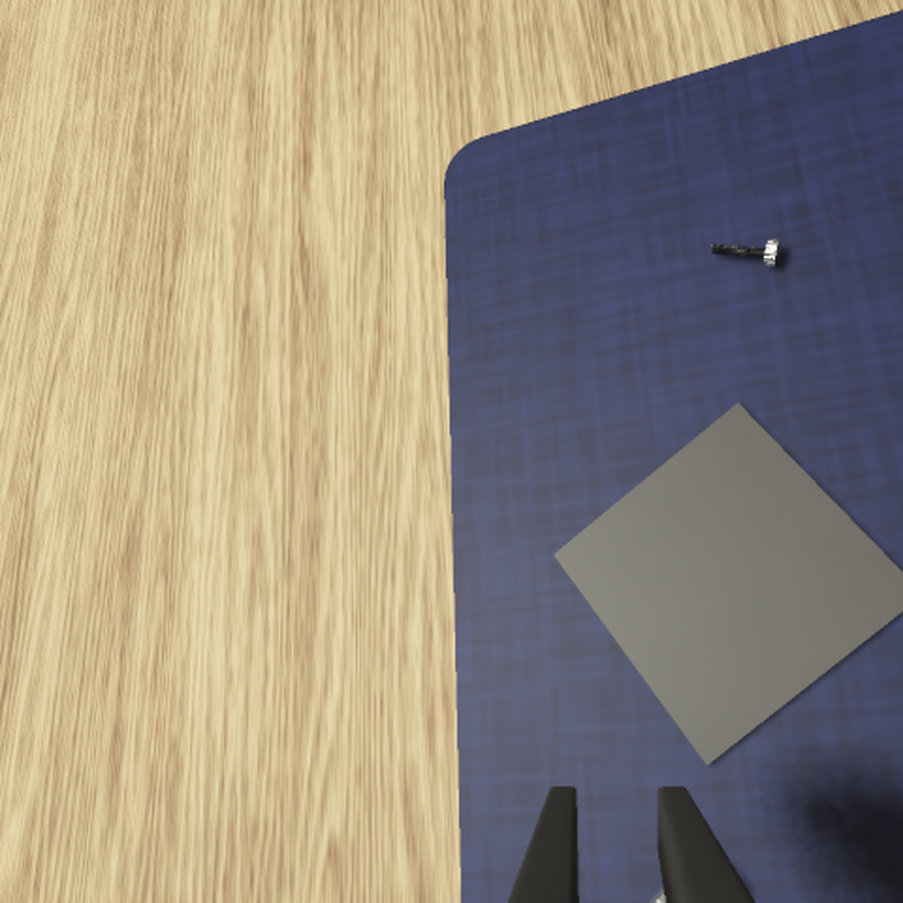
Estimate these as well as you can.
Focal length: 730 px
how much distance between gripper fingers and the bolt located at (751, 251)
About 15.0 centimeters

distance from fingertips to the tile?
About 7.9 centimeters

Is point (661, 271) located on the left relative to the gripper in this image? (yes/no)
No

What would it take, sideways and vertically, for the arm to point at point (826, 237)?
6.4 centimeters right and 9.6 centimeters up

